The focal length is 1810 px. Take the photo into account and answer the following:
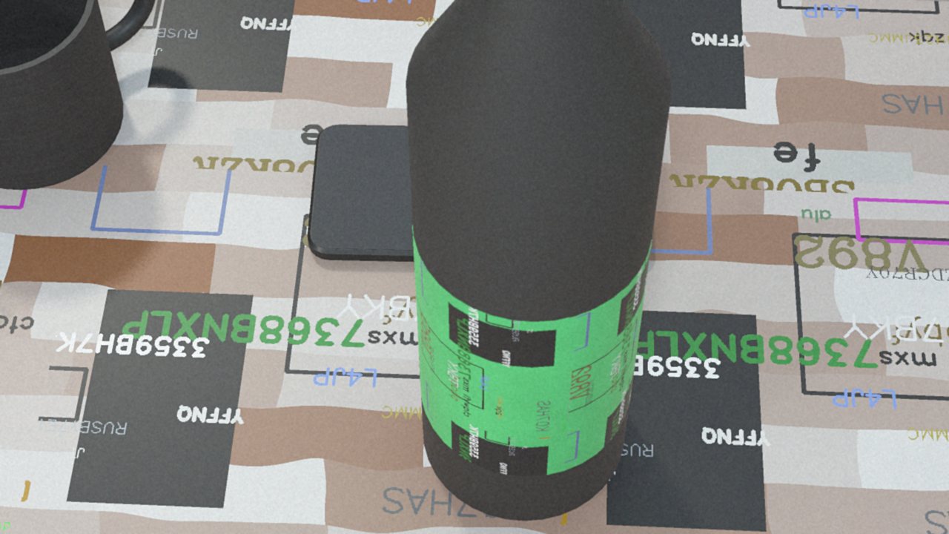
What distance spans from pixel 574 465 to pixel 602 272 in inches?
5.34

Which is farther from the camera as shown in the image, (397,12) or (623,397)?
(397,12)

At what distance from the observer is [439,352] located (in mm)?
688

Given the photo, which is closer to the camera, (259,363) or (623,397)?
(623,397)

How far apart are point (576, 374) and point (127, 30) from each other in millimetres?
339

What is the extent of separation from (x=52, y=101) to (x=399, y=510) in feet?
0.807

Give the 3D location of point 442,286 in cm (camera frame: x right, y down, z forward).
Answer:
(-1.2, 0.7, 64.7)

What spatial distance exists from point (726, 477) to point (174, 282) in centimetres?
26.6

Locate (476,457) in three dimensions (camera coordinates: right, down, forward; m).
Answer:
(0.001, 0.077, 0.731)

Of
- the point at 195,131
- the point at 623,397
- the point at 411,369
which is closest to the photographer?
the point at 623,397

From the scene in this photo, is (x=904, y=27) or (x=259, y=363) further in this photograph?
(x=904, y=27)

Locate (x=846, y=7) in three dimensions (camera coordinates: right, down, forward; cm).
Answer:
(19.1, -13.4, 93.2)

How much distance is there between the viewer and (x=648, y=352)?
2.671 ft

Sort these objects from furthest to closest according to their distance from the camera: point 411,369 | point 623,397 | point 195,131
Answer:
point 195,131
point 411,369
point 623,397

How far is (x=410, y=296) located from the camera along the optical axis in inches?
32.73

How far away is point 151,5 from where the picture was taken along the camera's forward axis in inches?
35.04

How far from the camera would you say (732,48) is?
3.006ft

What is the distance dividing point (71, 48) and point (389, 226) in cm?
16.5

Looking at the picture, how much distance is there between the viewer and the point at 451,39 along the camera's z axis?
574mm

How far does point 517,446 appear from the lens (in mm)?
714

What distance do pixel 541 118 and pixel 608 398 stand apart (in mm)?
177

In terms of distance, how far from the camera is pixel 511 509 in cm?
75.9

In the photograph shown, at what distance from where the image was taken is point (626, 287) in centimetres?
64.7
